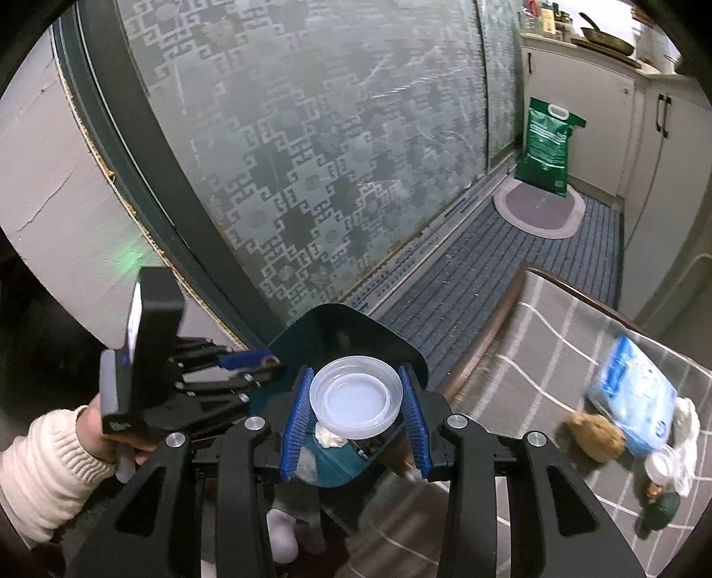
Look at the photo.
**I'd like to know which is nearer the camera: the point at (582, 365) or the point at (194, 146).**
the point at (582, 365)

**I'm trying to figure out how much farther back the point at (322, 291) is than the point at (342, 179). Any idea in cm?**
Around 11.0 cm, I think.

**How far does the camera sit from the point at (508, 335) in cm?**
Somewhere near 14.6 cm.

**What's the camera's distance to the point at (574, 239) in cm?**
Estimated at 75.4 cm.

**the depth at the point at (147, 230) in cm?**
It's 24.0 cm away.

